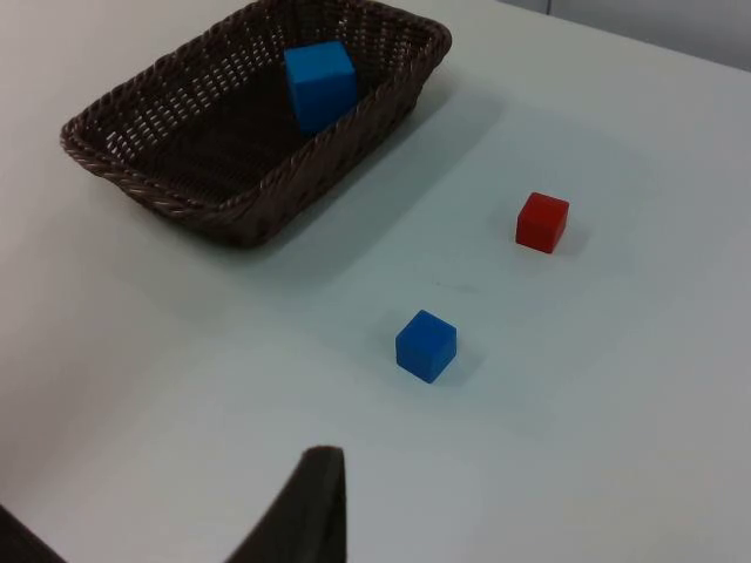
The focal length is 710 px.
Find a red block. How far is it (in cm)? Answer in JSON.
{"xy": [542, 222], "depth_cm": 52.0}
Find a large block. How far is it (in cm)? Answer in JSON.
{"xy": [319, 82], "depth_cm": 58.0}
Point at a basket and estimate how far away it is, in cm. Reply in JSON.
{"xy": [177, 158], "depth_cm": 60.7}
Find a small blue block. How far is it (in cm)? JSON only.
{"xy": [425, 345], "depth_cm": 44.8}
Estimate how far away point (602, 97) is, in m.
0.66
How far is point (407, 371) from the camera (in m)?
0.47
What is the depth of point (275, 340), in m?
0.49
